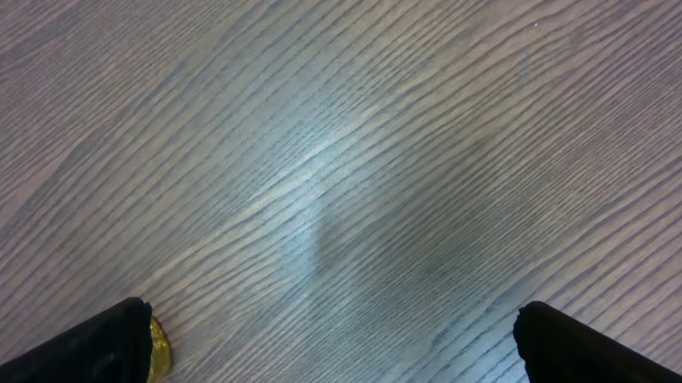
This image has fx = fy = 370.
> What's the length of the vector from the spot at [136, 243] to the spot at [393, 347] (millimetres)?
Roughly 211mm in a straight line.
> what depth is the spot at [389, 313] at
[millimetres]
I'd say 272mm.
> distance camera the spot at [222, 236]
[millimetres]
I'd say 281mm.
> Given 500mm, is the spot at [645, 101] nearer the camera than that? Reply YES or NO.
YES
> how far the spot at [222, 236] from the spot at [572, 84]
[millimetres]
Best guess: 283mm.
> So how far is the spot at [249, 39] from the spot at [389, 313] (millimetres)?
Around 233mm.
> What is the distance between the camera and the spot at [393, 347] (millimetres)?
It's about 272mm away.
